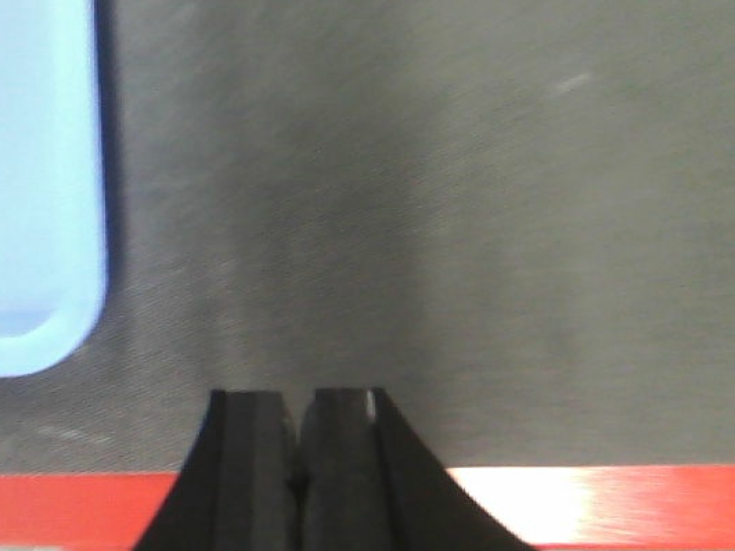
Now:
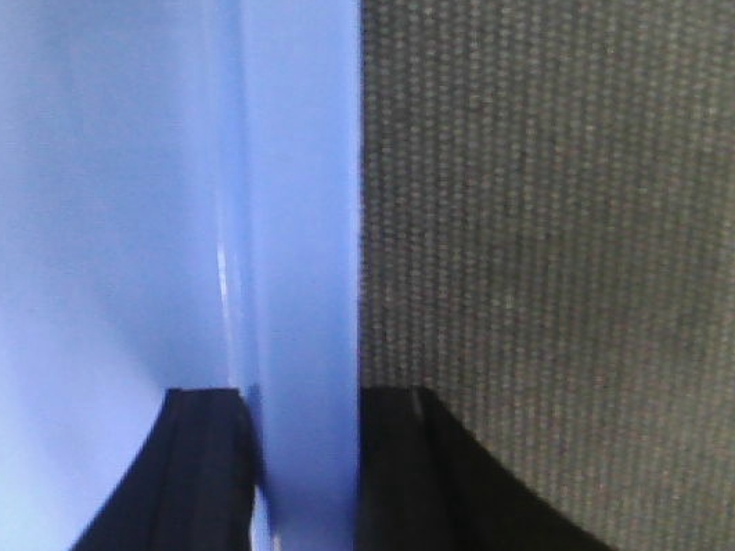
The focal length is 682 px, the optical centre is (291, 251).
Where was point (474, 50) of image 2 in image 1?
out of view
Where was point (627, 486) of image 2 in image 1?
[234, 110]
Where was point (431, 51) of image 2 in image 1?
out of view
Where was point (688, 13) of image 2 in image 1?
out of view
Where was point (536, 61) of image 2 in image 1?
out of view
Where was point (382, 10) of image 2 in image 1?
out of view
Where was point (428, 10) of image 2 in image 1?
out of view
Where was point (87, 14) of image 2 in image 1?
out of view
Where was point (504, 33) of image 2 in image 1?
out of view
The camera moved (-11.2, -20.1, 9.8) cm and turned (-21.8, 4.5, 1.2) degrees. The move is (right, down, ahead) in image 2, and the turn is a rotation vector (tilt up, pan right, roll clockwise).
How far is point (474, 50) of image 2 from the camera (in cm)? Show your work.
Match in image 1: out of view, so can't triangulate
Depth ≈ 11.2 cm
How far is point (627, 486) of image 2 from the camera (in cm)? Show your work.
Match in image 1: (234, 110)
Lens distortion: small
Corrected for the turn = (234, 110) rotated by (21.8, -4.5, -1.2) degrees = (157, -202)
Shift in y = -202 − 486 = -688 px
Pixels from centre = -202 − 251 = -453 px
Depth = (focal length × move down − pixels from centre × move ahead) / shift = (682 × (-20.1) − (-453) × 9.8) / (-688) = (-13708.2 − (-4439.4)) / (-688) = -9268.8 / (-688) = 13.5 cm
